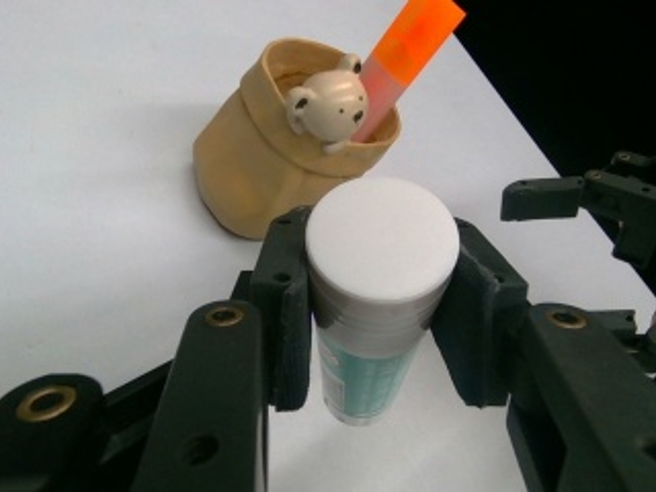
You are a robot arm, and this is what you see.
camera range to the spot at pixel (93, 279): 18 cm
distance camera to the holder at (283, 144): 18 cm
sensor-to-orange marker at (406, 52) distance: 20 cm
Euclidean distance the spot at pixel (519, 203) to the holder at (283, 144): 13 cm
lens-to-spot at pixel (570, 191) distance: 23 cm
the spot at pixel (476, 222) z-depth: 36 cm
estimated 3D distance, the orange marker at (406, 52) to the spot at pixel (93, 279): 17 cm
